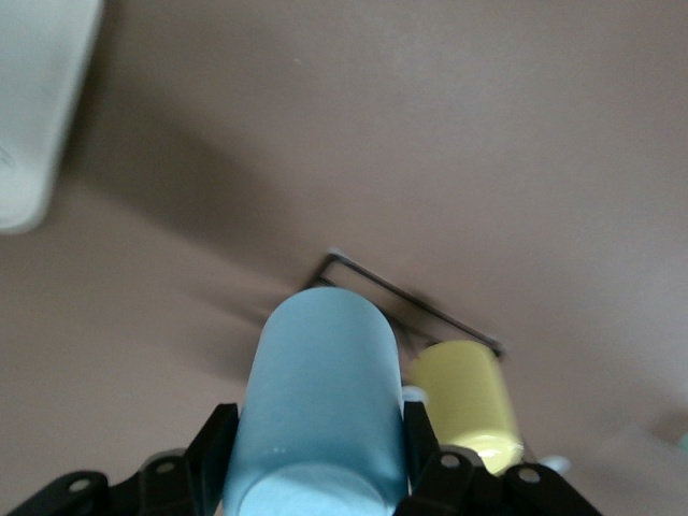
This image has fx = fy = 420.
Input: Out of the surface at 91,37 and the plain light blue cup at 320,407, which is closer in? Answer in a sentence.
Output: The closer one is the plain light blue cup at 320,407.
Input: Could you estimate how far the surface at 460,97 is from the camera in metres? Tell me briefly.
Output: Estimated at 0.334 meters.
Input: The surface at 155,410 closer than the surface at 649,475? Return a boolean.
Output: true
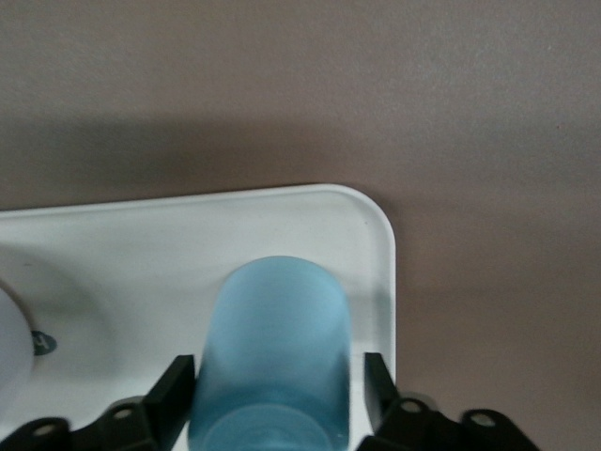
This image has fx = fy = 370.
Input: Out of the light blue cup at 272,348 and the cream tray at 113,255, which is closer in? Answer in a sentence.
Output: The closer one is the light blue cup.
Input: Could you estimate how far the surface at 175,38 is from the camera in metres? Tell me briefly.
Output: Estimated at 0.162 meters.
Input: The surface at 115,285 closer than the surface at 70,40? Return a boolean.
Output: false
